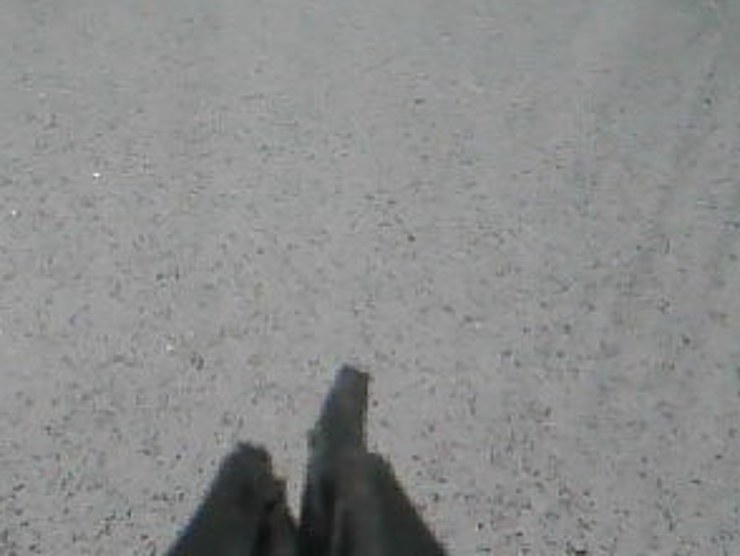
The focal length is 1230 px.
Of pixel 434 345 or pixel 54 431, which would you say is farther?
pixel 434 345

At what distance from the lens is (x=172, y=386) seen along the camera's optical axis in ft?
1.393

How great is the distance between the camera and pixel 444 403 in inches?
16.63

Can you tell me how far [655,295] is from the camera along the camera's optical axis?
1.607 ft

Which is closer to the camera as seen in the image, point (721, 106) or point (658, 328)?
point (658, 328)

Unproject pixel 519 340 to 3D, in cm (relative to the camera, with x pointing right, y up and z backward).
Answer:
(5.5, -2.3, -45.8)

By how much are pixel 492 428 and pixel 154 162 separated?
0.793ft

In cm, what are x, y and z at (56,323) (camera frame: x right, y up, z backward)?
(-11.7, -1.7, -45.6)

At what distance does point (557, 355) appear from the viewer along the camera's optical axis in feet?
1.473

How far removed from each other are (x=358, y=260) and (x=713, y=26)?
37.3cm

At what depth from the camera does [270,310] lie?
468mm

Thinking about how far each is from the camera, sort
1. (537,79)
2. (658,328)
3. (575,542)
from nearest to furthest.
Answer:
1. (575,542)
2. (658,328)
3. (537,79)

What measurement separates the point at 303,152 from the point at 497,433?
0.228m

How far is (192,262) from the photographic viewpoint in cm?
49.8

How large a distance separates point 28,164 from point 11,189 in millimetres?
25

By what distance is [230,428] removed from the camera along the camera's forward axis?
0.405m

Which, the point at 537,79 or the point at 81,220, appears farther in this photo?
the point at 537,79

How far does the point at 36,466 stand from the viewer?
0.385 metres

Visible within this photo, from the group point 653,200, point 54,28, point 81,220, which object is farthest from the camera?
point 54,28

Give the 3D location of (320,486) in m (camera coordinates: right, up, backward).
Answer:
(-0.005, -0.020, -0.118)

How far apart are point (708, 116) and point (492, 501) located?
1.103 ft

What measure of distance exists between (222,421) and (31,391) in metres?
0.068

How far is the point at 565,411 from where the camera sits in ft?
1.381
